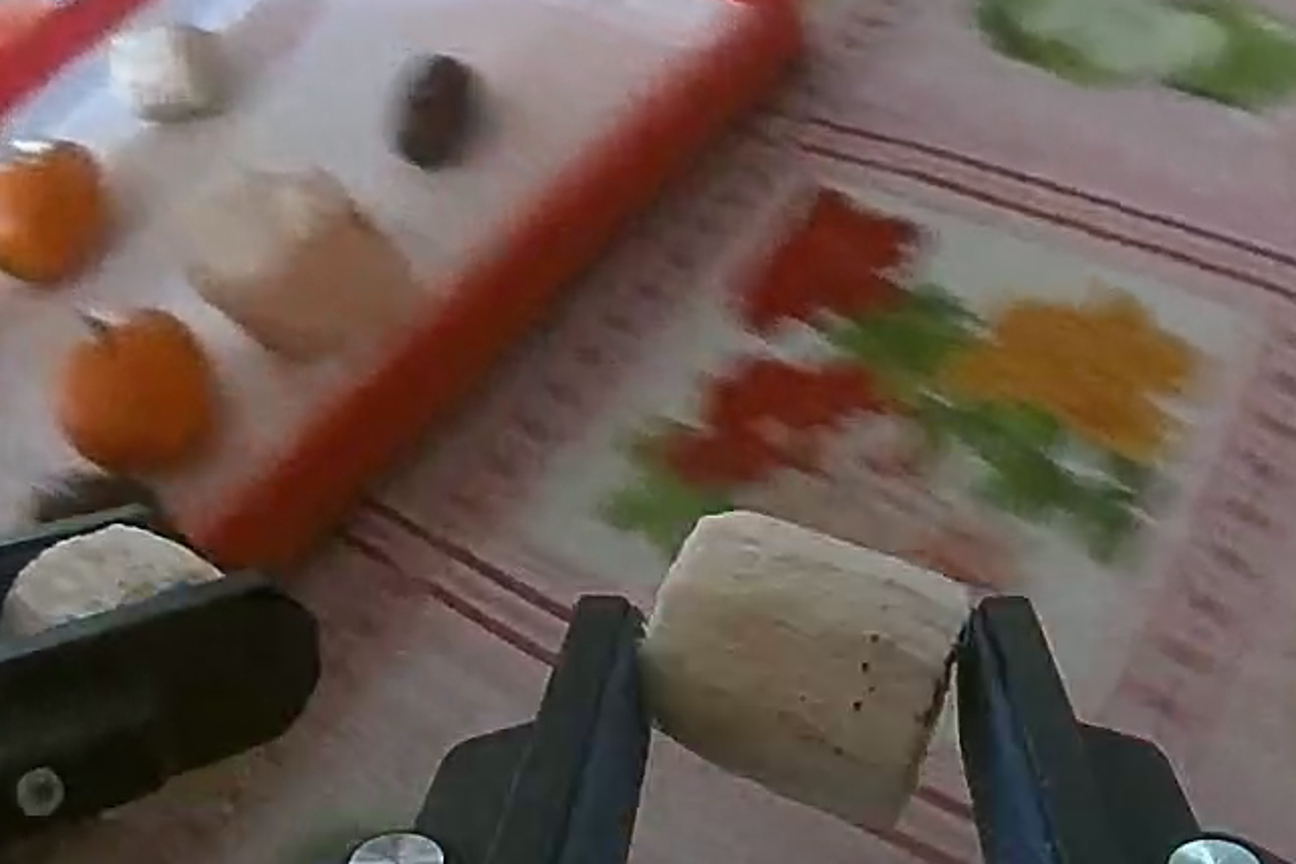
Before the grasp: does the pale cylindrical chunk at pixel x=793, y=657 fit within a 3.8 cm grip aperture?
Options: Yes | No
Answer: Yes
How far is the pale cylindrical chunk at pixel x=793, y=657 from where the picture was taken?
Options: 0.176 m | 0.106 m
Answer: 0.106 m
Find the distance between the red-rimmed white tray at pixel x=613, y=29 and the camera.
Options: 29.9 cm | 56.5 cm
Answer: 29.9 cm
